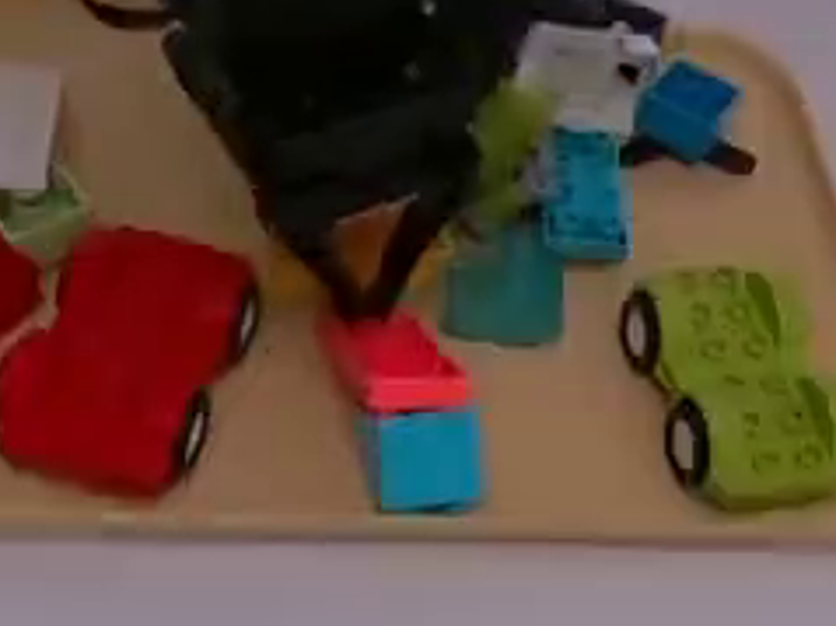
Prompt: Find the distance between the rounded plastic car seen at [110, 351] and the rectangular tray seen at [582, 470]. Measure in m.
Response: Roughly 0.155 metres

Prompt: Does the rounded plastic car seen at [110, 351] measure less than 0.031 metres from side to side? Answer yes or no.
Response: No

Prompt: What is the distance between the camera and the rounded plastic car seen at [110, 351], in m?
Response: Roughly 0.420 metres

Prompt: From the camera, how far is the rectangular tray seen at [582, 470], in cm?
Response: Roughly 45.2 centimetres

